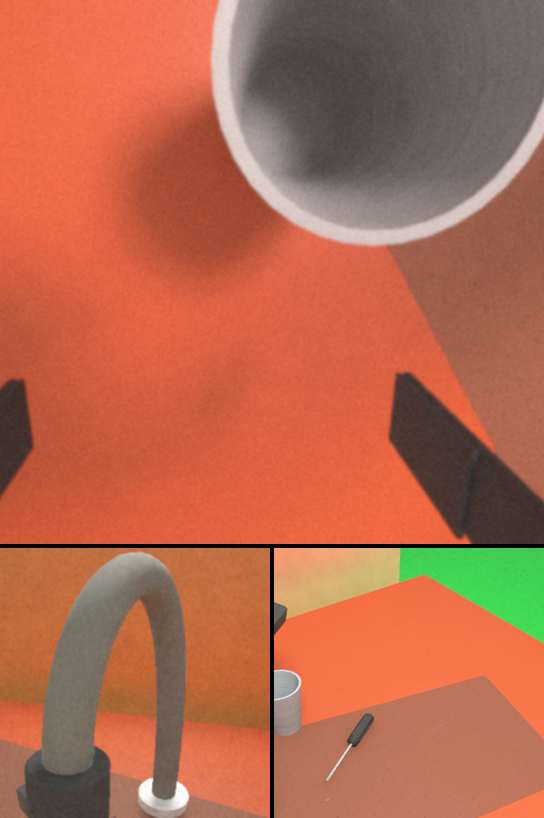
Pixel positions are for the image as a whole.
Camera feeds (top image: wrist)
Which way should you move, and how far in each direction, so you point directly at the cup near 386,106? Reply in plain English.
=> Correction is 5.6 cm to the right and 7.6 cm up.
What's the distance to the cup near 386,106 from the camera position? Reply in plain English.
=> It's about 12.1 cm away.
